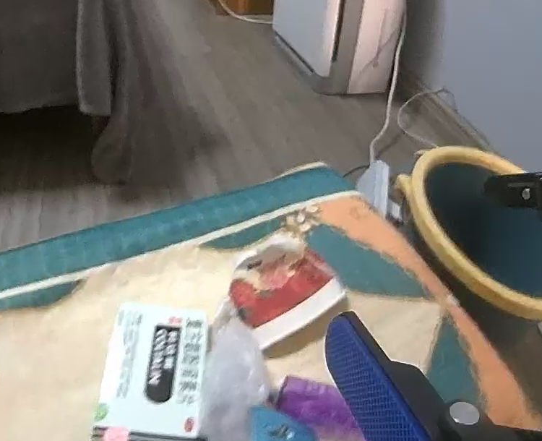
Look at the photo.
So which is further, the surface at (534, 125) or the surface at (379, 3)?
the surface at (379, 3)
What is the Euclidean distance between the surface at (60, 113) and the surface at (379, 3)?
86.1 centimetres
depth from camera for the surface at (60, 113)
95.4 centimetres
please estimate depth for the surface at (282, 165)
92.5 centimetres
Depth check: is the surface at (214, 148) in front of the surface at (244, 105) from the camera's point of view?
yes
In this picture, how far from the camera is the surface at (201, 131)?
97.5 centimetres
